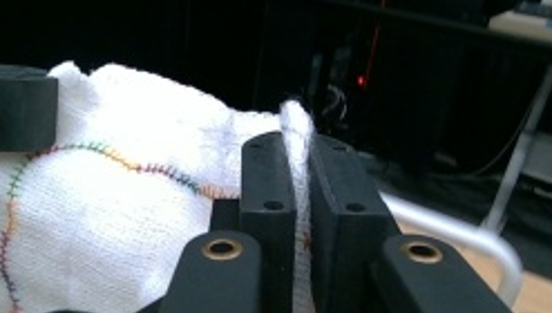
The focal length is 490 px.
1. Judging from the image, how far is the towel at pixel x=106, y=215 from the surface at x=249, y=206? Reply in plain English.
My estimate is 7.2 cm.
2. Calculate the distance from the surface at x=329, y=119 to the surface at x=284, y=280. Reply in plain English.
Roughly 195.6 cm.
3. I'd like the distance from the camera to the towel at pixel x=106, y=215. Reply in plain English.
Somewhere near 13.4 cm.
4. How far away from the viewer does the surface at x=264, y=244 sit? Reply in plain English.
I'd estimate 7.7 cm.
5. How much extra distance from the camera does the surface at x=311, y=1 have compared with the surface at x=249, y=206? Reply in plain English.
Roughly 114.9 cm.
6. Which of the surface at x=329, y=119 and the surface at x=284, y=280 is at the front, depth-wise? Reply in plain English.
That's the surface at x=284, y=280.
